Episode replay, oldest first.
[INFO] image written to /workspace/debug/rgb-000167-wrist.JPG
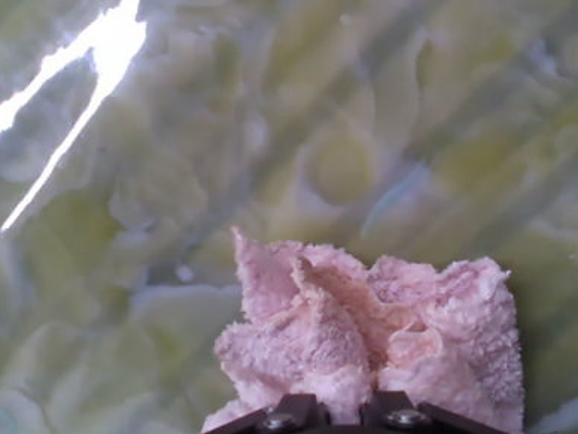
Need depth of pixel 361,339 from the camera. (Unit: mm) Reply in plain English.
Roughly 200 millimeters from the viewpoint.
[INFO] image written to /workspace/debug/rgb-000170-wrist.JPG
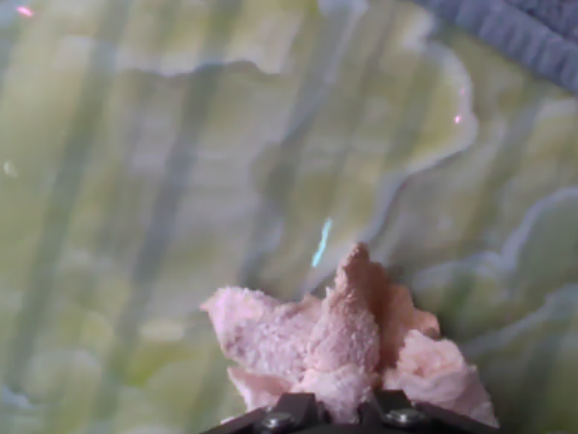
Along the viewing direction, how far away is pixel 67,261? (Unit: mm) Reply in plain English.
Approximately 281 millimeters.
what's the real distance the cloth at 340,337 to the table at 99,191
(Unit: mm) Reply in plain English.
It's about 131 millimeters.
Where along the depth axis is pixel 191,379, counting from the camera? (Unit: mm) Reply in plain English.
Looks like 280 millimeters.
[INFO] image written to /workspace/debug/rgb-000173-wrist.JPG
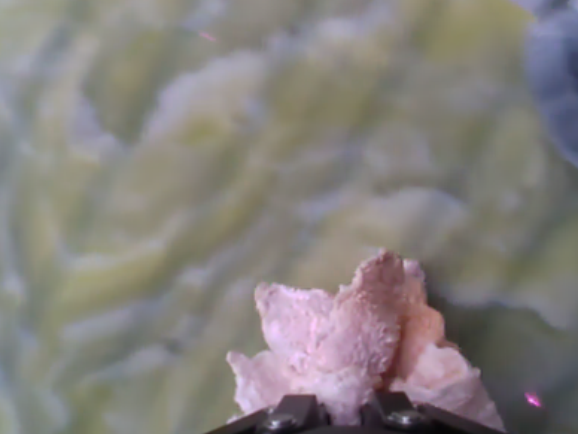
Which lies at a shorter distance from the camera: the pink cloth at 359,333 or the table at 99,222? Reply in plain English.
the pink cloth
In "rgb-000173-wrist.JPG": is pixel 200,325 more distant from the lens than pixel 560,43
Yes
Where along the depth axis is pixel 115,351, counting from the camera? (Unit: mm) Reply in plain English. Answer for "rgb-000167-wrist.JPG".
That's 298 millimeters.
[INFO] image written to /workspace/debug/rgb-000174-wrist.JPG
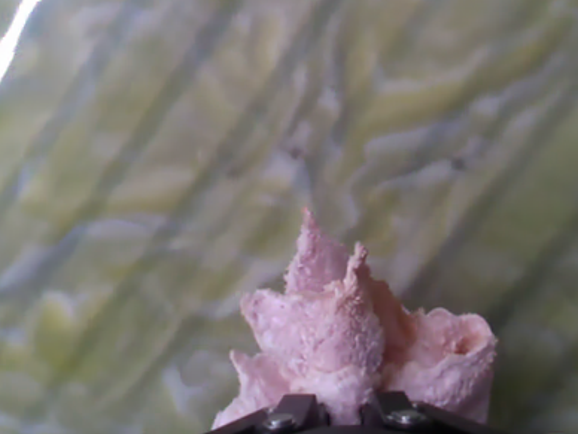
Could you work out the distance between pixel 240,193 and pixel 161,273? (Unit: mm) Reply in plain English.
Somewhere around 60 millimeters.
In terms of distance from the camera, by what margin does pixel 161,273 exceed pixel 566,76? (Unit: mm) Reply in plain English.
Around 52 millimeters, I think.
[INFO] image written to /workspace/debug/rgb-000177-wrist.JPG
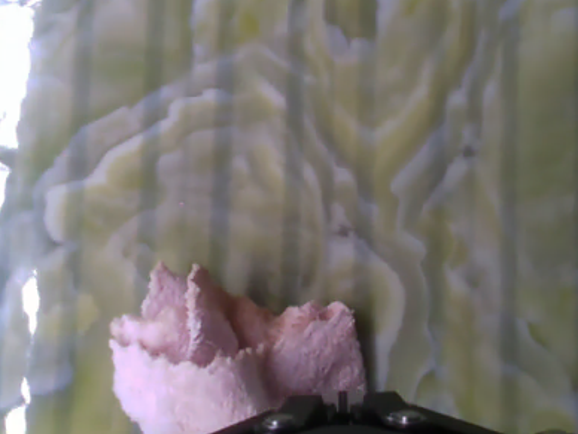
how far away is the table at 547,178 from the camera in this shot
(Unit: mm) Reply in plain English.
The table at 547,178 sits about 356 millimeters away.
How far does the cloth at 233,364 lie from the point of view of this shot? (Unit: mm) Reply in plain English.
I'd estimate 295 millimeters.
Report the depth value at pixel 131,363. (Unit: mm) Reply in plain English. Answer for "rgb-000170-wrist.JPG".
It's about 283 millimeters away.
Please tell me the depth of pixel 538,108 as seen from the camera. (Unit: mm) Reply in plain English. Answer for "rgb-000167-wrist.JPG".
Somewhere near 233 millimeters.
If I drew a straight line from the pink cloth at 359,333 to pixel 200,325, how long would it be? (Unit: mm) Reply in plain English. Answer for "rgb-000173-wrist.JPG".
~111 millimeters
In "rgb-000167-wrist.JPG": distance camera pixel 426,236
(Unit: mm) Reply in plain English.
Its depth is about 252 millimeters.
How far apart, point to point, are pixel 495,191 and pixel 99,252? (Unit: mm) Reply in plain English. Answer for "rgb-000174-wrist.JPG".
Somewhere around 206 millimeters.
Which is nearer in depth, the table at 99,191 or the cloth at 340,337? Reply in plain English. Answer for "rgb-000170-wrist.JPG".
That's the cloth.
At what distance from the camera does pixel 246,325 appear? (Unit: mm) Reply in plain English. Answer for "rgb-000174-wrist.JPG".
I'd estimate 352 millimeters.
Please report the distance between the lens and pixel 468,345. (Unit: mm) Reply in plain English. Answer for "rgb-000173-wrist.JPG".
That's 265 millimeters.
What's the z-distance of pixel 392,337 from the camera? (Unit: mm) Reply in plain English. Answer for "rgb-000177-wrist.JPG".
359 millimeters or so.
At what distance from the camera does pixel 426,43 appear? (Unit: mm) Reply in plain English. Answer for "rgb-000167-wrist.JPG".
Around 240 millimeters.
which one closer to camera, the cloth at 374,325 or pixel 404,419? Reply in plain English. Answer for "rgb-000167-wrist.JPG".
Closer: pixel 404,419
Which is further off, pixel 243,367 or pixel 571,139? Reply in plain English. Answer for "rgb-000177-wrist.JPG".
Pixel 571,139, by depth.
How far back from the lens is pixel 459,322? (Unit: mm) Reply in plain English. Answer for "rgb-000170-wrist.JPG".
Somewhere near 258 millimeters.
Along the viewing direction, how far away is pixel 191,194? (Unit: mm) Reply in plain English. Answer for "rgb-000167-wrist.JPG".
It's roughly 274 millimeters from the lens.
